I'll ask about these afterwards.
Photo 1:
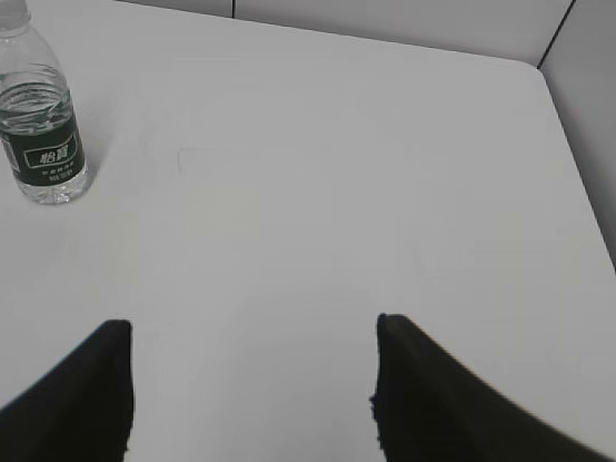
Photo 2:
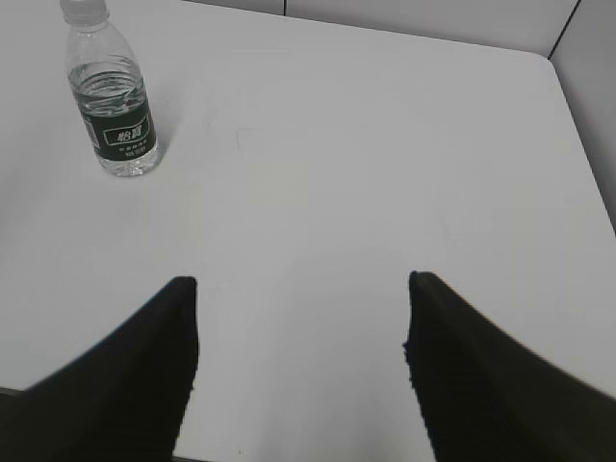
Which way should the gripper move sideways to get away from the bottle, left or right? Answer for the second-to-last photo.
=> Right
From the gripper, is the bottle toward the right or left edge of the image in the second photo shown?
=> Left
